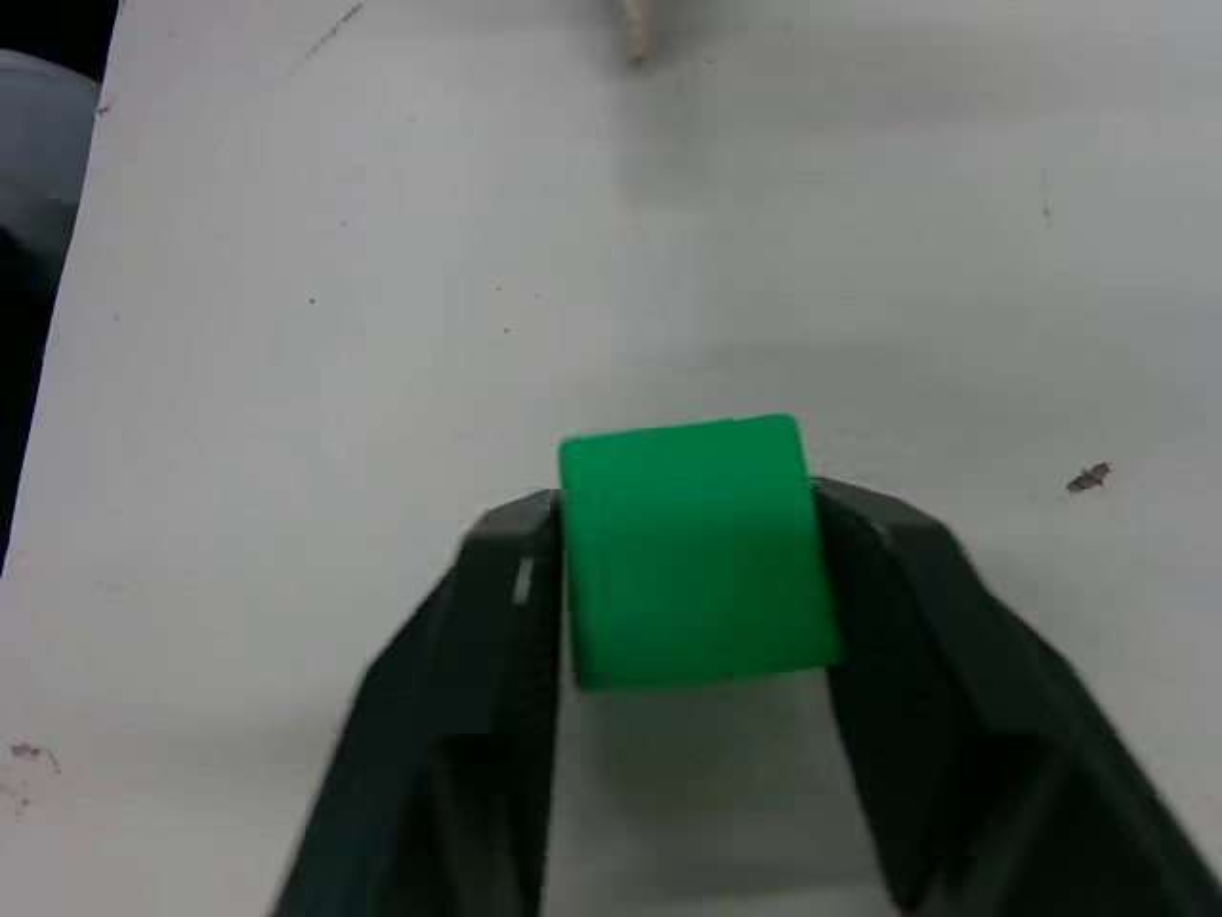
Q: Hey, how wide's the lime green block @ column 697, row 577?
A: 2.8 centimetres.
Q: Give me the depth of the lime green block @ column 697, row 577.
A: 8.1 centimetres.
